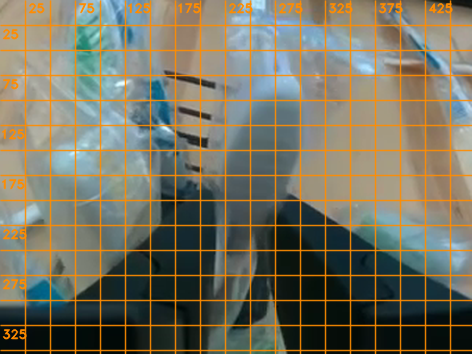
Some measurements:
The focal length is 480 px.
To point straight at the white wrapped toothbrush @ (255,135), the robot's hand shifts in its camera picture up.
